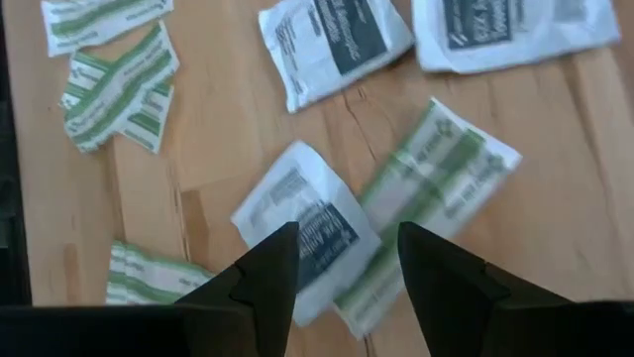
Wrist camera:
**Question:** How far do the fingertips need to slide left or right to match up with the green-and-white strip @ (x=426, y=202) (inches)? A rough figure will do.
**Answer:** Right by 1 inch

